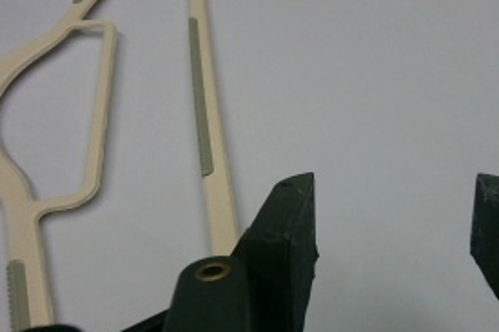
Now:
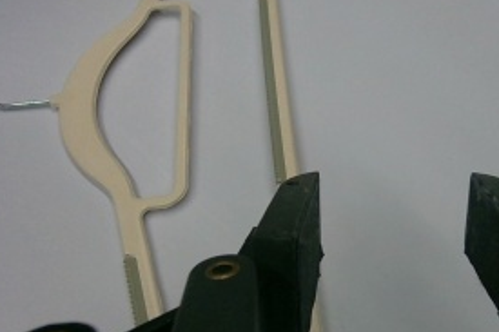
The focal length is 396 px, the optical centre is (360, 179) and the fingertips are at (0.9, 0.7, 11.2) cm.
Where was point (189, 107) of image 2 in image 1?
[107, 113]
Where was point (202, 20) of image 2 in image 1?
[128, 40]
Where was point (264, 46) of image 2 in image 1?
[193, 58]
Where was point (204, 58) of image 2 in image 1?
[127, 70]
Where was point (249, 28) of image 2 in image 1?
[178, 43]
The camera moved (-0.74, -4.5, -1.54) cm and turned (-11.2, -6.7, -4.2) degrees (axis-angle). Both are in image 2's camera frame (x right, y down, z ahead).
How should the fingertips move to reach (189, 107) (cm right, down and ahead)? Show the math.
In image 1: (107, 113)
Lens distortion: small
Corrected for the turn = (107, 113) rotated by (11.2, 6.7, 4.2) degrees = (164, 20)
Shift in y = 20 - 107 = -87 px
Pixels from centre = 20 - 179 = -159 px
Depth = (focal length × move down - pixels from centre × move ahead) / shift = (396 × (-4.5) - (-159) × (-1.54)) / (-87) = (-1782 - 244.86) / (-87) = -2026.86 / (-87) = 23.3 cm
Right of the camera = (x - centre x) × depth / focal length = (189 - 360) × 23.3 / 396 = -10.1 cm
Down from the camera = (y - centre y) × depth / focal length = (107 - 179) × 23.3 / 396 = -4.2 cm
Offset = (right, down, depth) - fingertips = (-10.1, -4.2, 23.3) - (0.9, 0.7, 11.2) = (-11.0, -4.9, 12.1) cm
Between the fingers? no
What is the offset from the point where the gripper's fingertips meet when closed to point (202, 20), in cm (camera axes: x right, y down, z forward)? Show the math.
In image 1: (128, 40)
Lens distortion: small
Corrected for the turn = (128, 40) rotated by (11.2, 6.7, 4.2) degrees = (182, -59)
Shift in y = -59 - 20 = -79 px
Pixels from centre = -59 - 179 = -238 px
Depth = (focal length × move down - pixels from centre × move ahead) / shift = (396 × (-4.5) - (-238) × (-1.54)) / (-79) = (-1782 - 366.52) / (-79) = -2148.52 / (-79) = 27.2 cm
Right of the camera ≈ -11.0 cm
Down from the camera ≈ -11.0 cm
Offset = (right, down, depth) - fingertips = (-11.0, -11.0, 27.2) - (0.9, 0.7, 11.2) = (-11.9, -11.7, 16.0) cm
Between the fingers? no
